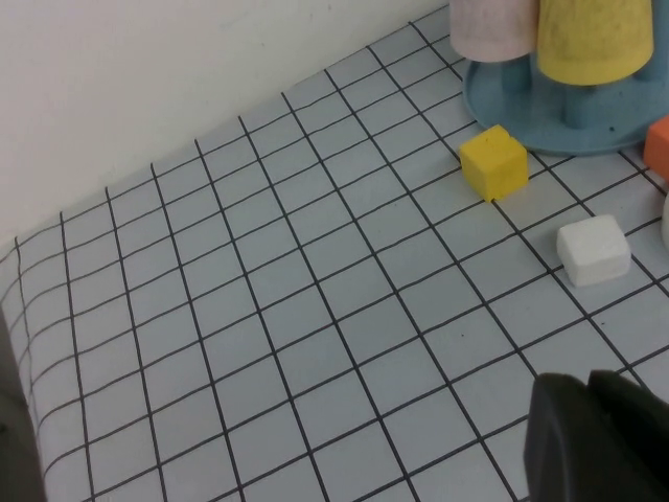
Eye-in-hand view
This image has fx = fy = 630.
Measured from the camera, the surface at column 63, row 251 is 0.587 m away.
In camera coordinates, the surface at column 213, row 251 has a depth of 0.533 m.
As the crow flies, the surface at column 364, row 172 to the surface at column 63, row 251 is 0.286 m.
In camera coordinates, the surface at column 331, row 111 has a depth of 0.604 m.
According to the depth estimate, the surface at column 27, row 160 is 0.581 m from the camera.
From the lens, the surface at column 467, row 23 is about 0.464 m away.
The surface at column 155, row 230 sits 0.570 m from the camera.
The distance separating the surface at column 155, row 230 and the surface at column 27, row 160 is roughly 0.134 m.
